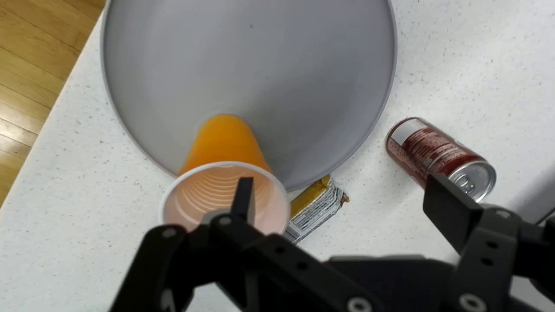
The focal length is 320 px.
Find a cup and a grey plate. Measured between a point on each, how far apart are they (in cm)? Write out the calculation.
Cup: at (226, 157), depth ≈ 20.9 cm
Grey plate: at (280, 62), depth ≈ 29.9 cm
Gap in the image plane ≈ 9.6 cm
Depth gap = 29.9 − 20.9 = 9.0 cm
Total distance = √(gap in the image plane² + depth gap²) = √(9.6² + 9.0²) = 13.2 cm
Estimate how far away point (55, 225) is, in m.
0.34
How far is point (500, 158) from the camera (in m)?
0.42
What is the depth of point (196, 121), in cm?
31.2
